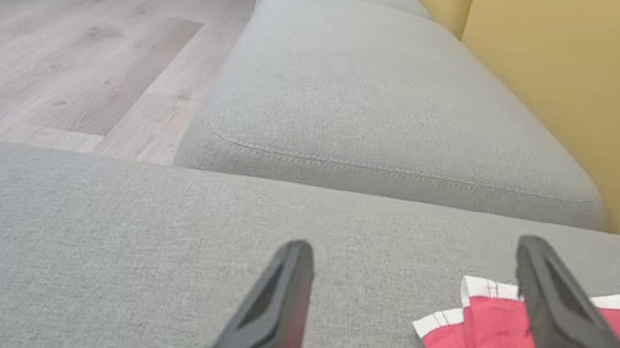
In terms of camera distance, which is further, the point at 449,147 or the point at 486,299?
the point at 449,147

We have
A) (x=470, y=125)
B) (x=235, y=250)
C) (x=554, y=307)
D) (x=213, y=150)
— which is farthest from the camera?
(x=470, y=125)

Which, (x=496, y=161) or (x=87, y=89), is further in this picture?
(x=87, y=89)

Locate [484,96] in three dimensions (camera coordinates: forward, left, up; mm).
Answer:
(846, -292, 132)

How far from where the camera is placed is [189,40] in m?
2.100

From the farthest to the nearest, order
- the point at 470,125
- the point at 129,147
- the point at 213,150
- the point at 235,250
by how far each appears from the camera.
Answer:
the point at 129,147 > the point at 470,125 > the point at 213,150 > the point at 235,250

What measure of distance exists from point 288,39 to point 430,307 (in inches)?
27.57

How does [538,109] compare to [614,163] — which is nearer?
[614,163]

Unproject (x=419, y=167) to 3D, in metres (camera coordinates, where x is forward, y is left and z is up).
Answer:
(0.608, -0.130, 0.008)

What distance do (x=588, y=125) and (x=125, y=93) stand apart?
120.7cm

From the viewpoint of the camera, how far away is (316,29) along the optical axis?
3.330 ft

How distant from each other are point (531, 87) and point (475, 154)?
0.483 m

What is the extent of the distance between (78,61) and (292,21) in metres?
0.895

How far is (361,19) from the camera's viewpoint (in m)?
1.164

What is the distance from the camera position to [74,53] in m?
1.742

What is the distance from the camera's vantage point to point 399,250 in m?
0.366

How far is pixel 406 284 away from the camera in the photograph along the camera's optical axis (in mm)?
328

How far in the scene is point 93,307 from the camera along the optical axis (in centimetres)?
28.2

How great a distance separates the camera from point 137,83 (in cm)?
161.8

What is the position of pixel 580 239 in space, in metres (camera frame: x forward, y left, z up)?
(0.437, -0.246, -0.059)

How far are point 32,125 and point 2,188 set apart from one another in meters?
0.988

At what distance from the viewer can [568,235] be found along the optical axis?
0.443 metres

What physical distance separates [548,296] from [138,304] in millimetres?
248
